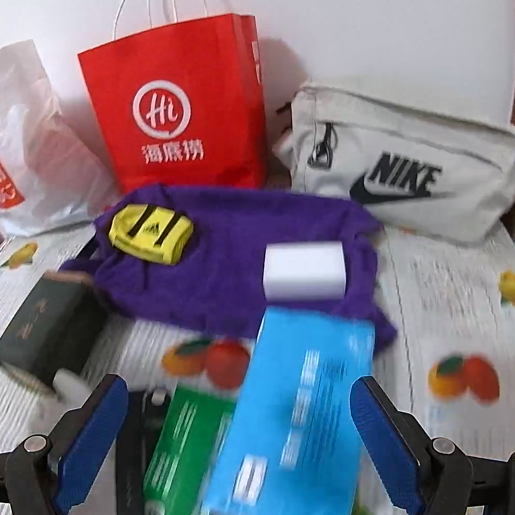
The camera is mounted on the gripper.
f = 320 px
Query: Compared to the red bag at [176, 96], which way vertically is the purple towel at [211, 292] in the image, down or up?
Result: down
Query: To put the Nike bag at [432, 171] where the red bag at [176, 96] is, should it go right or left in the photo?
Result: left
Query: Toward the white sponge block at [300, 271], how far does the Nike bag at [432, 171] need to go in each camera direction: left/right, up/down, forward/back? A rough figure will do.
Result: 18 centimeters left, 13 centimeters down, 1 centimeter back
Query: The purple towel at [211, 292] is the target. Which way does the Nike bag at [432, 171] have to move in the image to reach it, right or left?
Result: left
